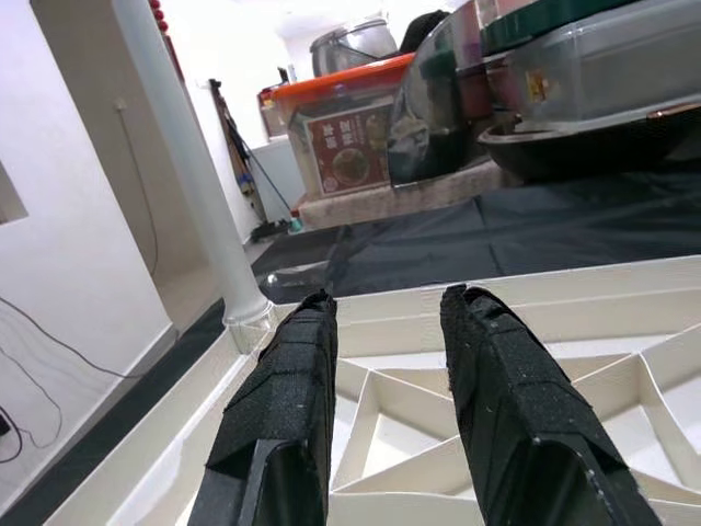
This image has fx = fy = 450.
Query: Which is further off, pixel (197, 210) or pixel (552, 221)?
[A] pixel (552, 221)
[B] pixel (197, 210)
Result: A
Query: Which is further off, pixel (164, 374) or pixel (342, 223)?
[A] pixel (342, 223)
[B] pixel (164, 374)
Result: A
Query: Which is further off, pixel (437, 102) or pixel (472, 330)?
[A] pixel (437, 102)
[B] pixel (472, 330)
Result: A
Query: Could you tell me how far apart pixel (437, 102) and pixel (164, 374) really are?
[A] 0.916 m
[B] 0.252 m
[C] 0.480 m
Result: A
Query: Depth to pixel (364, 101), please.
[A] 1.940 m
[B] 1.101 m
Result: B
